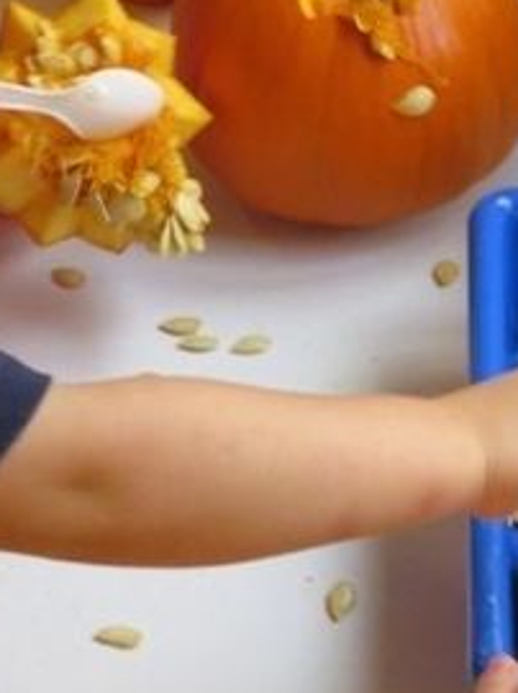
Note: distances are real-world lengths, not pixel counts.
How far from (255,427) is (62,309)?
279 millimetres

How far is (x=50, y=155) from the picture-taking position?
874 millimetres

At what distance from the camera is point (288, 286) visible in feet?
2.98

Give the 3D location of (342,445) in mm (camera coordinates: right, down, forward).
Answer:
(27, 31, 639)

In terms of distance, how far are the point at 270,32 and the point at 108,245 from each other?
120mm

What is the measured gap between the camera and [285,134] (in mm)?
897

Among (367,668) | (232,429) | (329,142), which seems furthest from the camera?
(329,142)

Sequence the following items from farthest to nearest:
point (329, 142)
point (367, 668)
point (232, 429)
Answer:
point (329, 142)
point (367, 668)
point (232, 429)

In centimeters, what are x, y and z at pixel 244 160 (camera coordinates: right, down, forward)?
(-1, -8, 92)

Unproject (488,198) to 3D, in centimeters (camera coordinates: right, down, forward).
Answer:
(10, -6, 88)

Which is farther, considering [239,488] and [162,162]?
[162,162]

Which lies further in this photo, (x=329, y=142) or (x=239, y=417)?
(x=329, y=142)

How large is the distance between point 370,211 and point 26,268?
16 cm

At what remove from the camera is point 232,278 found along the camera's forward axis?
91 centimetres

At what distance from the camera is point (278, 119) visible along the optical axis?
90 cm

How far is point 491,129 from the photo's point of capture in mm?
922

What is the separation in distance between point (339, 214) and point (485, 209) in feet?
0.25

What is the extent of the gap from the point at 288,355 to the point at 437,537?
0.11 metres

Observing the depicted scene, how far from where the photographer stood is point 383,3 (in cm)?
90

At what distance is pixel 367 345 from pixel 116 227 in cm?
12

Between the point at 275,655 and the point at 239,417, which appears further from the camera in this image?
the point at 275,655

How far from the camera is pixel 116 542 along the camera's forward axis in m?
0.63

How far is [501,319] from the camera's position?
83 centimetres
